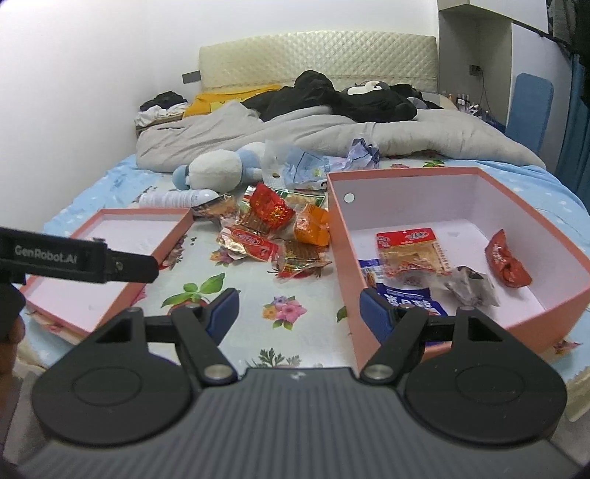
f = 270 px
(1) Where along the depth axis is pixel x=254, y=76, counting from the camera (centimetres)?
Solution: 180.8 centimetres
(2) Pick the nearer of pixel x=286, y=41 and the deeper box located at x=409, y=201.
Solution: The deeper box located at x=409, y=201
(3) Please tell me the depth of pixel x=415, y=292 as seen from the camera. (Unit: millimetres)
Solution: 349 millimetres
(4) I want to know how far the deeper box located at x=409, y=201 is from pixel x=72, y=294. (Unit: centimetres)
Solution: 67.6 centimetres
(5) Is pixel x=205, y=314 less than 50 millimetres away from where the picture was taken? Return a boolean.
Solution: False
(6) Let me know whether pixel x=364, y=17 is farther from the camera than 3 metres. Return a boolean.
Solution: False
